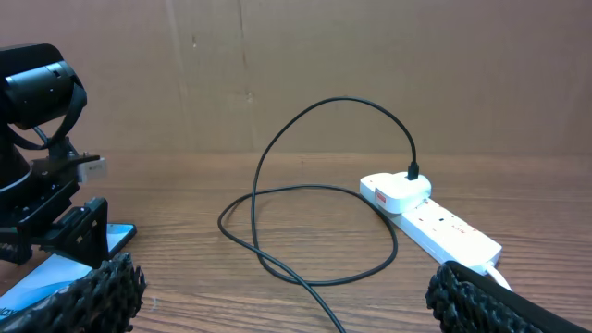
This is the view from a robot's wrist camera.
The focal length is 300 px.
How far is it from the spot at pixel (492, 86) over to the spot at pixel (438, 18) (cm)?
15.8
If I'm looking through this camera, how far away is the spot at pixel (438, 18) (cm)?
50.3
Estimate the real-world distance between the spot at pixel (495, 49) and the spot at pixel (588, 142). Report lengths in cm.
26.1
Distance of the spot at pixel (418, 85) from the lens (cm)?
55.3
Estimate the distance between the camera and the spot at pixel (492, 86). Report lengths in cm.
53.7
